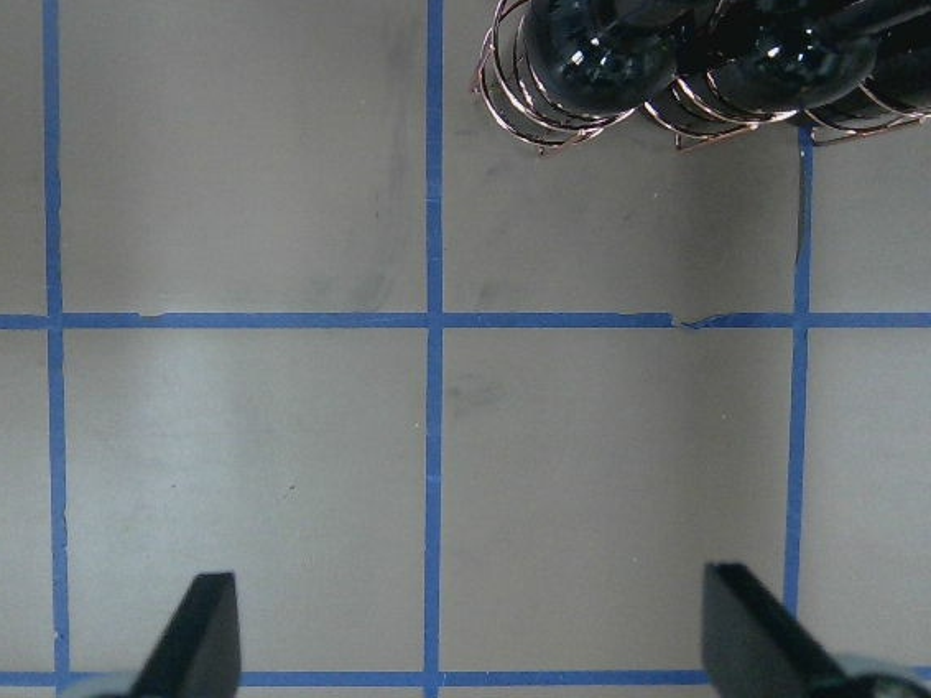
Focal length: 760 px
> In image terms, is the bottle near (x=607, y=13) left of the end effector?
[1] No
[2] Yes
[1]
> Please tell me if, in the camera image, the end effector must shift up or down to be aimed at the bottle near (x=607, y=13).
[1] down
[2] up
[2]
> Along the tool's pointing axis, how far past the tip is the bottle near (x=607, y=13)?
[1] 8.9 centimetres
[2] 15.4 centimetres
[2]
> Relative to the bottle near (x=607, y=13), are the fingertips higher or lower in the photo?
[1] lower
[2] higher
[1]
